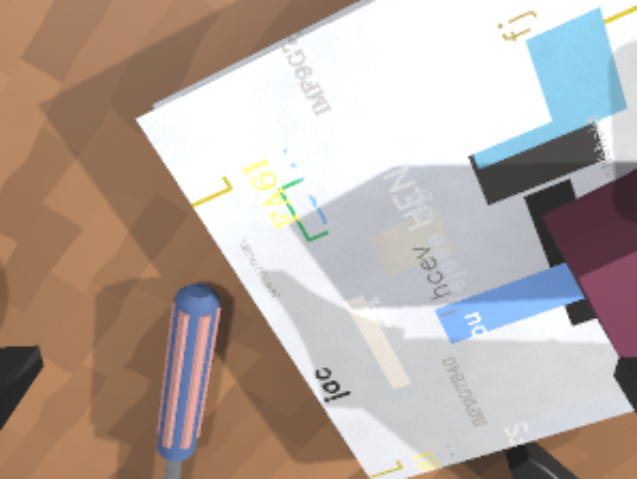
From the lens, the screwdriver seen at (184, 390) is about 20.6 centimeters away.
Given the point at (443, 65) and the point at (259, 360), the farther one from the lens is the point at (259, 360).
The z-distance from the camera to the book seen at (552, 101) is 14.9 centimeters.
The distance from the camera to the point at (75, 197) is 18.9 centimeters.
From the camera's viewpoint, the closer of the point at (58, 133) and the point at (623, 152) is the point at (623, 152).
